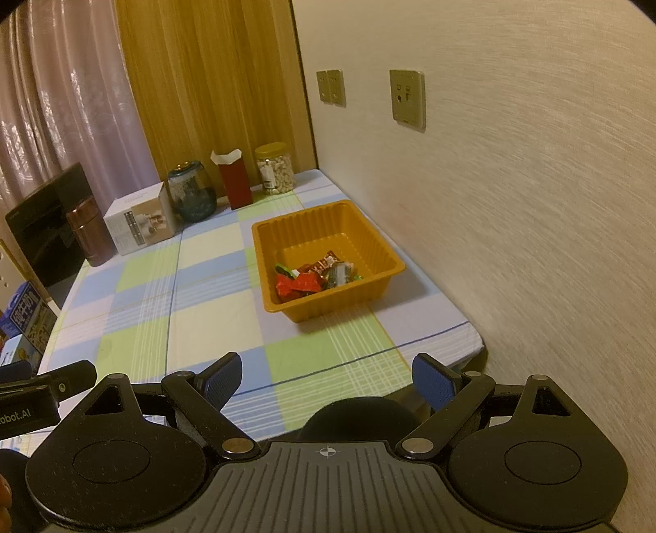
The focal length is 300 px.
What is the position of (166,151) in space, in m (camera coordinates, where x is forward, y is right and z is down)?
(0.787, -0.489, -0.405)

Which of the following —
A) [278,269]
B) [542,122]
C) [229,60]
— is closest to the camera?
[542,122]

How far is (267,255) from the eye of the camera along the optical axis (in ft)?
1.915

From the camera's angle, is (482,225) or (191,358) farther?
(191,358)

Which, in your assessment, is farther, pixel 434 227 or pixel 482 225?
pixel 434 227

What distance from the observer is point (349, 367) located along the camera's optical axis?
0.410 m

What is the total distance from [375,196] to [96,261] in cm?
82.2

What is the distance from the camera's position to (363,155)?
0.623 metres

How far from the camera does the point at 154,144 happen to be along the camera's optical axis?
760 millimetres

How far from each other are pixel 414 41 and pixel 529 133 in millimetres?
217

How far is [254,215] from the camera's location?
800 millimetres

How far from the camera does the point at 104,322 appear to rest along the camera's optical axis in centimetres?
55.7

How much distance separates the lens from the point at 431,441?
5.9 centimetres

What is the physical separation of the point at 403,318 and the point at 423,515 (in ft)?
1.431

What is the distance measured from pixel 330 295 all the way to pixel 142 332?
0.384m

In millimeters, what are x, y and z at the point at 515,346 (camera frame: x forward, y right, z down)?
(342, 248, 82)

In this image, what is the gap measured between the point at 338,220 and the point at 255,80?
0.535 metres

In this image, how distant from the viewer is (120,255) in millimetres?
765

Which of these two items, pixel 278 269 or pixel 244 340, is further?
pixel 278 269

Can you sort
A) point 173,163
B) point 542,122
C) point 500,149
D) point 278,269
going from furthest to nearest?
point 173,163 → point 278,269 → point 500,149 → point 542,122

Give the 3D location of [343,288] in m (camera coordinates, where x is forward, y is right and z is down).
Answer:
(0.433, 0.024, 0.006)

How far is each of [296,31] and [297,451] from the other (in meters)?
1.015

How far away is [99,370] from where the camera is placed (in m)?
0.453
